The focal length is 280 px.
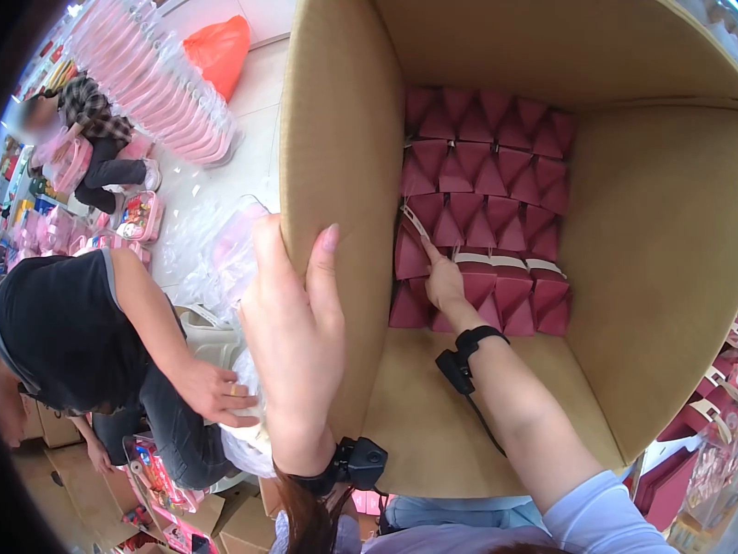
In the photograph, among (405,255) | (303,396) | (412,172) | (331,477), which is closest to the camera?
(303,396)

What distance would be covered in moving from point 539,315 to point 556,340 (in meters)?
0.078

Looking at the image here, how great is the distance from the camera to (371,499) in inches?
23.70

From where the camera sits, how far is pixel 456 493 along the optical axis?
27.2 cm

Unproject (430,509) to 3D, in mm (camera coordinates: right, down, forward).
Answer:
(89, 396, 351)

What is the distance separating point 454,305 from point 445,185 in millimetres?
330

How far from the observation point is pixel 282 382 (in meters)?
0.158

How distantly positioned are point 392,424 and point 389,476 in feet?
0.284

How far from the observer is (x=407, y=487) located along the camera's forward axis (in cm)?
28.7

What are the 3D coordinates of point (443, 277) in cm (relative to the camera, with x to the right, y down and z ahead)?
(11.9, 0.0, 44.4)

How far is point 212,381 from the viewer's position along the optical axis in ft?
1.125

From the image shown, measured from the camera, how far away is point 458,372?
14.14 inches

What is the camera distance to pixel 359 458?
0.201 metres

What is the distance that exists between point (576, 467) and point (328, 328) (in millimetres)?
249

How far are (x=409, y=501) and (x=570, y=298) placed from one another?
533 millimetres

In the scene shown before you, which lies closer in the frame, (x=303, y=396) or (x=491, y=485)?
(x=303, y=396)

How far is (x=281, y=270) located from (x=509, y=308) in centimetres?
52.0

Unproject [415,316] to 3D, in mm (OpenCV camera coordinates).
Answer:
(98, 84, 593)

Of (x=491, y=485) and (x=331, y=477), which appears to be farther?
(x=491, y=485)

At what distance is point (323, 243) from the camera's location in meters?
0.179

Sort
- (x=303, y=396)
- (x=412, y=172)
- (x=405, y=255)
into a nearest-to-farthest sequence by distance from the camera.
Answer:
(x=303, y=396), (x=405, y=255), (x=412, y=172)

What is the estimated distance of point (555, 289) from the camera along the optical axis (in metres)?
0.488
